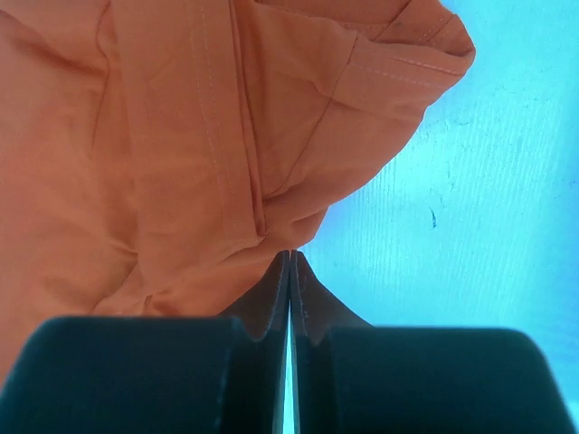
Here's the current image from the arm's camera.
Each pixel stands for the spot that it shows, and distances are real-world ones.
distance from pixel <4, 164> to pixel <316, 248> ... 20.3 cm.
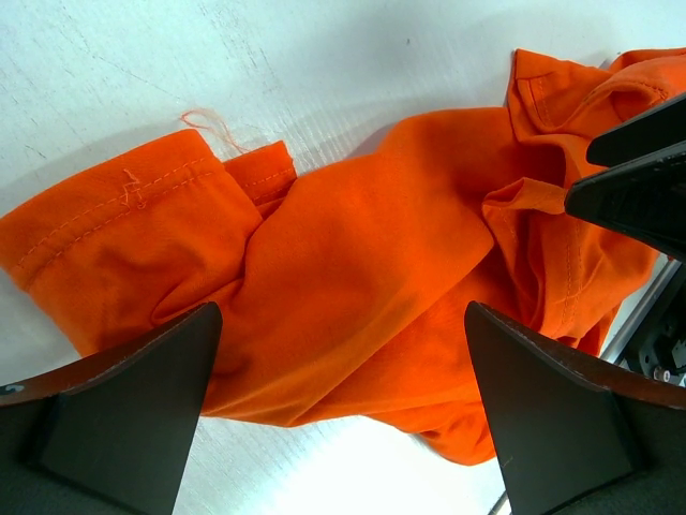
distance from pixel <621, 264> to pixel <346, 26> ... 19.2 cm.
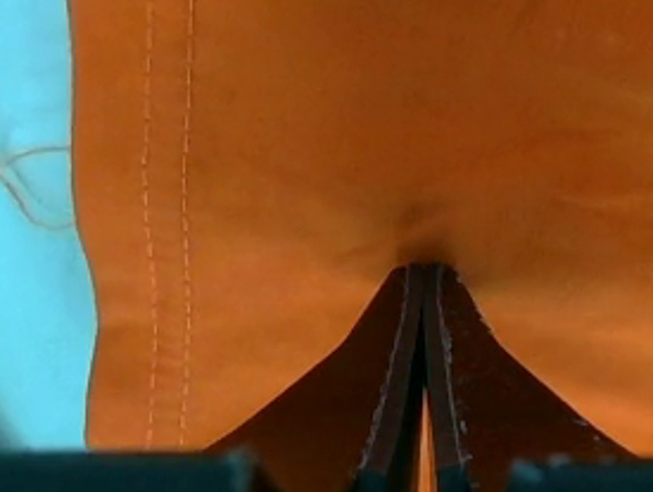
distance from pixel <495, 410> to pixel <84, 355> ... 13.5 cm.
